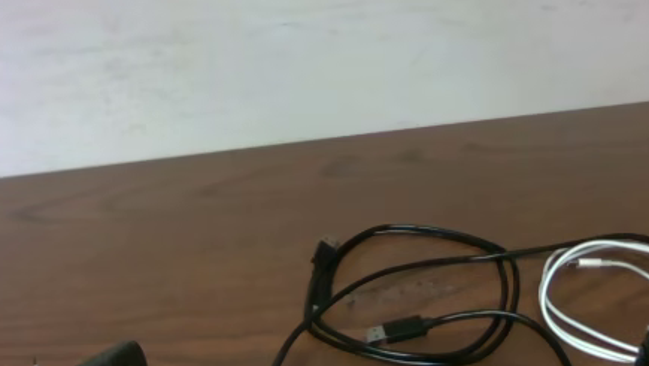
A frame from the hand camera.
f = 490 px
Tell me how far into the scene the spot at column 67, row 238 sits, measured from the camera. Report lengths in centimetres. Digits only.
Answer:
49.3
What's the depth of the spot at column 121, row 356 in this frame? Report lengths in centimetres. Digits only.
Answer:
8.9
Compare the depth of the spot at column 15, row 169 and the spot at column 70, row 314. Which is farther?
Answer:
spot at column 15, row 169
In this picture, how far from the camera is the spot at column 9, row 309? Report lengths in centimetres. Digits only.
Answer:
40.5
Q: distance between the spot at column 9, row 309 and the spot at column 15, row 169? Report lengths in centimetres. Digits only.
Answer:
29.9
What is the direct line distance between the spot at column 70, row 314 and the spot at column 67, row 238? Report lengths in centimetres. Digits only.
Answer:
12.7
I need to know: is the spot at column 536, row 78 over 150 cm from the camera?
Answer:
no
